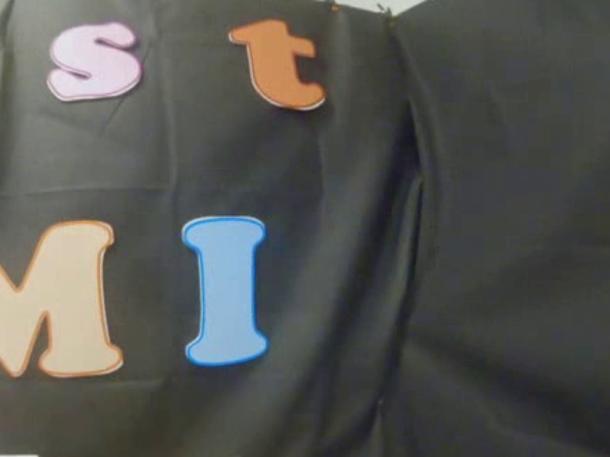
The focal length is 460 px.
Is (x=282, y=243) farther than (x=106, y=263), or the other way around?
(x=282, y=243)

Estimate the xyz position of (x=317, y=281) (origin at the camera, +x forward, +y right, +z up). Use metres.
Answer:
(0.917, 0.026, -0.119)

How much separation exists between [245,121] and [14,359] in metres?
0.713

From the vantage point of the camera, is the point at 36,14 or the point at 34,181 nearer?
the point at 34,181

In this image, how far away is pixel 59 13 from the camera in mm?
828

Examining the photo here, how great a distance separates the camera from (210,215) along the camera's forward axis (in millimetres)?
847

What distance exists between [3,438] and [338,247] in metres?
0.801

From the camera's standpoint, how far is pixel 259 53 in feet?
3.258

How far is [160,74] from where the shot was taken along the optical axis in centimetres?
87.6

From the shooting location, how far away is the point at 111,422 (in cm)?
68.9

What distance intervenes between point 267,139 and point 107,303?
20.03 inches

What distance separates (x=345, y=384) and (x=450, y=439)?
0.277 meters

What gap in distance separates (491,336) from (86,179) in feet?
2.681

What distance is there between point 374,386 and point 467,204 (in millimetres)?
480

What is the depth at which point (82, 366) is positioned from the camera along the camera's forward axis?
0.684 meters

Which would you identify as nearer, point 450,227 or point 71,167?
point 71,167

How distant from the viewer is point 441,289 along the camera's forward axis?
904 mm

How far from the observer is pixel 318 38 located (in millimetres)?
1084

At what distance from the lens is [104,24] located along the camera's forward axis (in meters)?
0.856

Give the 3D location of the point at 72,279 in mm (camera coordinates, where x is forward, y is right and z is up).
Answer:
(705, -408, -97)

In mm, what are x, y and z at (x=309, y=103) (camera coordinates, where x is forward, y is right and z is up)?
(1011, 33, 325)
